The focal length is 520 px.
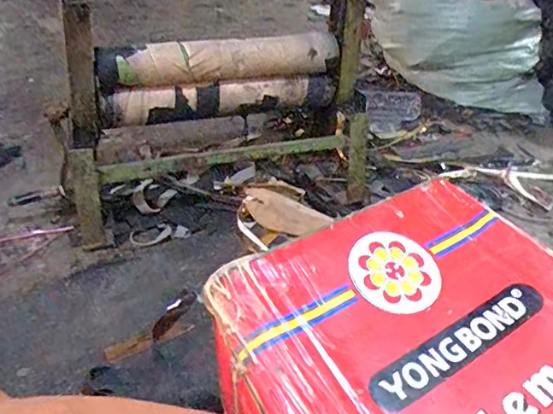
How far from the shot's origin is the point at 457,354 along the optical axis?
329 millimetres

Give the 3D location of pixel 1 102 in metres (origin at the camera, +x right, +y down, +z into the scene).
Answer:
(-0.761, -0.291, 1.456)

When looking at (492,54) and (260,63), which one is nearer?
(260,63)

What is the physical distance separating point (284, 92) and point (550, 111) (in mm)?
1011

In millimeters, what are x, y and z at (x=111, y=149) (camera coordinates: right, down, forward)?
(-392, -136, 1243)

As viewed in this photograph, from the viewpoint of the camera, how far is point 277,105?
1.141m

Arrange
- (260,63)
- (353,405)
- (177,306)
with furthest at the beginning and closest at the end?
(260,63)
(177,306)
(353,405)

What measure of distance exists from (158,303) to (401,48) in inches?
48.10

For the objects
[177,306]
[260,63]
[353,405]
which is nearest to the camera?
[353,405]

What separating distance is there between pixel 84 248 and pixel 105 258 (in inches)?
1.88

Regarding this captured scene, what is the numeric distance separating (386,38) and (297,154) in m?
0.758

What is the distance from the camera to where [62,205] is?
1.055m

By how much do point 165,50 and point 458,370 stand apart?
0.795 m

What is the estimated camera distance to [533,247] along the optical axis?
37.8 cm

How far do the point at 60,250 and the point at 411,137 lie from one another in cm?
98.3

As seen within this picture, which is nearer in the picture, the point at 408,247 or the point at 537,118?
the point at 408,247

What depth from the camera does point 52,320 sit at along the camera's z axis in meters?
0.923

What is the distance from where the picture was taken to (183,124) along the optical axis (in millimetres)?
1140

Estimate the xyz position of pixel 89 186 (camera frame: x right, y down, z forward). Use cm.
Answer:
(-37.5, -4.1, 105.1)

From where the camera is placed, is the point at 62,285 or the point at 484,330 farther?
the point at 62,285

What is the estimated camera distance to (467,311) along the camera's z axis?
1.149ft

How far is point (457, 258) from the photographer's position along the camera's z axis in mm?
382

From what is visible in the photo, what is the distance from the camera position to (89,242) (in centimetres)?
103.8
